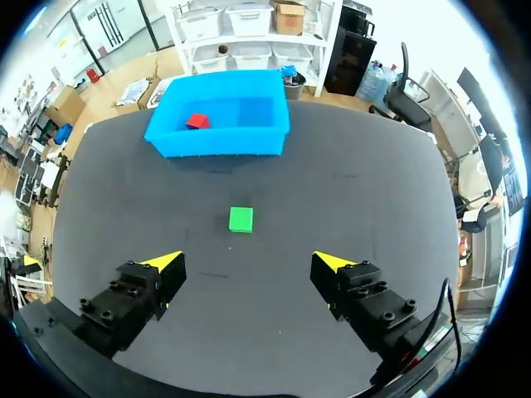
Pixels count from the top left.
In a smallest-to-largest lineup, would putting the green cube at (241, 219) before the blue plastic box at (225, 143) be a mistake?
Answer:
no
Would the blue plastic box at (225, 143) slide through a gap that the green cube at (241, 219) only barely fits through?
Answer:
no
